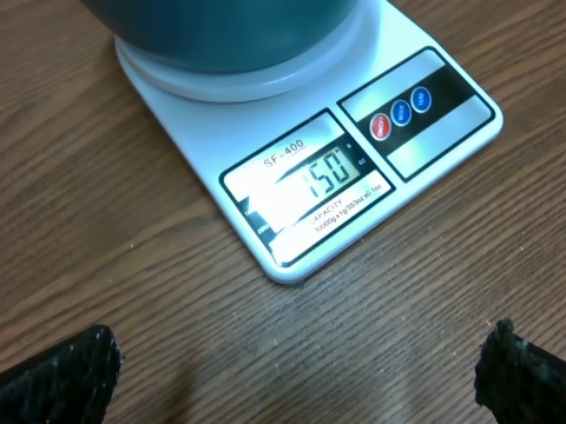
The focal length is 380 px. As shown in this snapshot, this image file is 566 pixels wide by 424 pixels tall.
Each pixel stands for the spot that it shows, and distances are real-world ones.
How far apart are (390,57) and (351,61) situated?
0.072ft

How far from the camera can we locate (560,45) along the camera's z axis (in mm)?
230

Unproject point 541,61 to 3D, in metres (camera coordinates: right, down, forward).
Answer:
(0.160, -0.093, 0.226)

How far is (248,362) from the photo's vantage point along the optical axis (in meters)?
0.170

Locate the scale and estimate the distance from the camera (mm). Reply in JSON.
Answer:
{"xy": [422, 118], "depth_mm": 194}

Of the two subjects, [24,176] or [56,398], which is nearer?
[56,398]

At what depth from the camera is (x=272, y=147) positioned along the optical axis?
191 millimetres

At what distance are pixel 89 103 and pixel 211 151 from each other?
0.321ft

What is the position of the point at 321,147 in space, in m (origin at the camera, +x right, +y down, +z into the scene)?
(0.019, -0.032, 0.190)

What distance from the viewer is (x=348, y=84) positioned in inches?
7.89

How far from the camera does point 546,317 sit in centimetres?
16.7

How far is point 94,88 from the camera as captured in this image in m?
0.240

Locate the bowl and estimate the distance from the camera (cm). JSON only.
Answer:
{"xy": [223, 25], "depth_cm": 14.7}

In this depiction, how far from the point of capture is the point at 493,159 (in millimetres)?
201

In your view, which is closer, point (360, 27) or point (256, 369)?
point (256, 369)

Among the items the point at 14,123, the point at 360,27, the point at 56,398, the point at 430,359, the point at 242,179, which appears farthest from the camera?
the point at 14,123

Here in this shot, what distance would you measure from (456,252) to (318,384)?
0.090 metres

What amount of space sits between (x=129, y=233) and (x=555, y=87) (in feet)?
0.840

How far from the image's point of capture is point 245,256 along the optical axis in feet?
0.621
